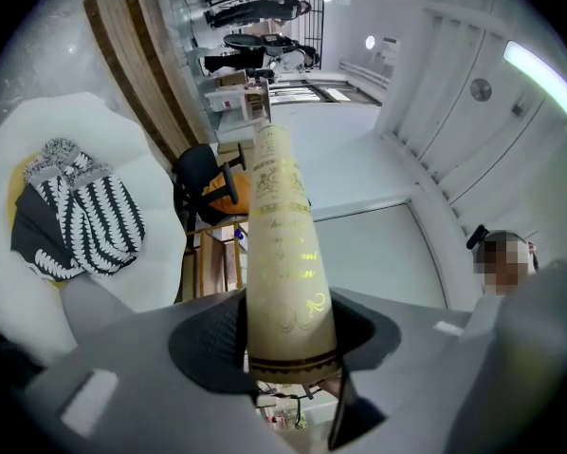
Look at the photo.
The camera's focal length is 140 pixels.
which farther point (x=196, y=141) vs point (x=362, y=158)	Point (x=362, y=158)
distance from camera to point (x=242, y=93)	1.23 m
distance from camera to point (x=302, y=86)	3.58 m
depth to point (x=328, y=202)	1.30 m
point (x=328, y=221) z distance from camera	1.45 m
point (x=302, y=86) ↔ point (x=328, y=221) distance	5.19 m
